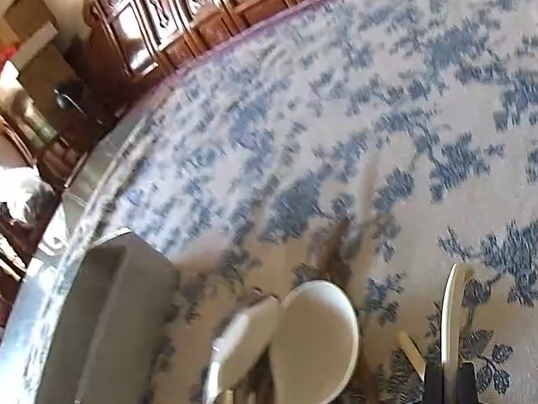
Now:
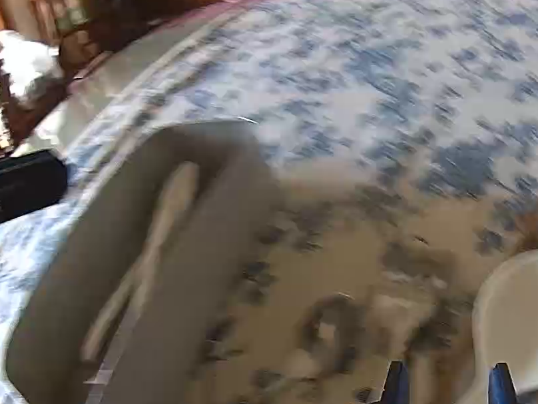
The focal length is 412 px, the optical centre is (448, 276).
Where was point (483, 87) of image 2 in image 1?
[324, 111]
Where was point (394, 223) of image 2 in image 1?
[241, 279]
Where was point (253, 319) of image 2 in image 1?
[165, 384]
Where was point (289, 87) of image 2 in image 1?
[188, 168]
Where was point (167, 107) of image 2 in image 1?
[116, 211]
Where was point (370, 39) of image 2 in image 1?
[253, 92]
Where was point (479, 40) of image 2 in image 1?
[338, 56]
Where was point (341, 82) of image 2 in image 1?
[222, 151]
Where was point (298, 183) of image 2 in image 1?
[187, 262]
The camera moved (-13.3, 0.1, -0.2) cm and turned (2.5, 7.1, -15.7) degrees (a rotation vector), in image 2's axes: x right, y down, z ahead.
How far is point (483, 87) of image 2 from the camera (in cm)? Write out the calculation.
In image 1: (324, 111)
Lens distortion: too large to triangulate
Estimated depth ~ 31.9 cm
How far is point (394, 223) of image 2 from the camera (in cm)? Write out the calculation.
In image 1: (241, 279)
Lens distortion: too large to triangulate
Estimated depth ~ 23.1 cm
